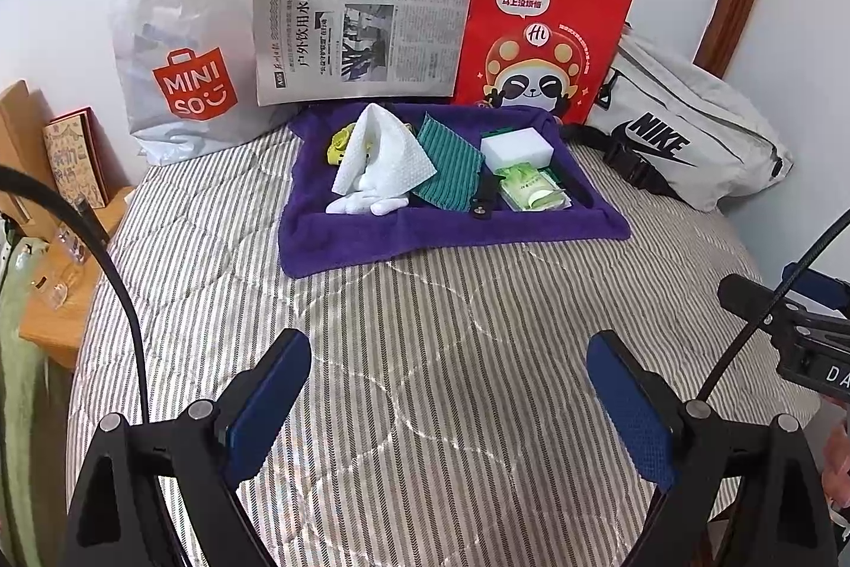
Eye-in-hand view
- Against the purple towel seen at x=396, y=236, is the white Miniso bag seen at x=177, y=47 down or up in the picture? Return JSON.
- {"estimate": "up"}
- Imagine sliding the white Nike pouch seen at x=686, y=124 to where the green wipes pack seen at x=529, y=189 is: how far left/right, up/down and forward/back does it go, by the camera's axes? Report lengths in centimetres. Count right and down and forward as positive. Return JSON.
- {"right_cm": -27.2, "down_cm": 11.7, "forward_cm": -5.8}
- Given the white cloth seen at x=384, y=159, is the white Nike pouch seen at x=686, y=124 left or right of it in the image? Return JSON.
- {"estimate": "right"}
